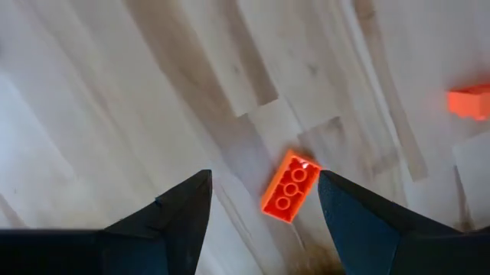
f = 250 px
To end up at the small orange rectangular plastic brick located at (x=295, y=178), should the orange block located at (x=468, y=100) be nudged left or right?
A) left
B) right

A

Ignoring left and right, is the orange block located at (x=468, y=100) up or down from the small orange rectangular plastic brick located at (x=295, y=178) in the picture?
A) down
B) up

B

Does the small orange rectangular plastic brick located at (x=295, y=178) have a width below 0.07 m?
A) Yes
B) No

A

